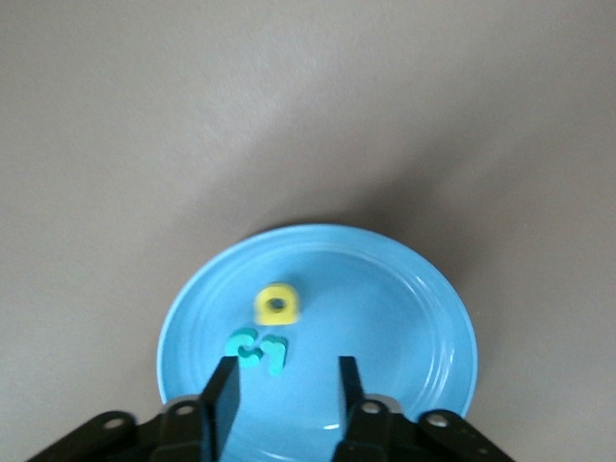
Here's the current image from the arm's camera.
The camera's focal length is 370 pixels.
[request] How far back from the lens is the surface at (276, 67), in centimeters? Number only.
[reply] 21.0
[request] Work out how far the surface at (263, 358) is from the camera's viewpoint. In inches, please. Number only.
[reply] 9.8
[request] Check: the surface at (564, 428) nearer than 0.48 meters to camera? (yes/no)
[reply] Yes
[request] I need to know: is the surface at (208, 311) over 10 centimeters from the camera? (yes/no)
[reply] Yes
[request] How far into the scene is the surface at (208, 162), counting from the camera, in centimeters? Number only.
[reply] 22.2
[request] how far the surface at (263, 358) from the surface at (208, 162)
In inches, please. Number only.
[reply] 5.2
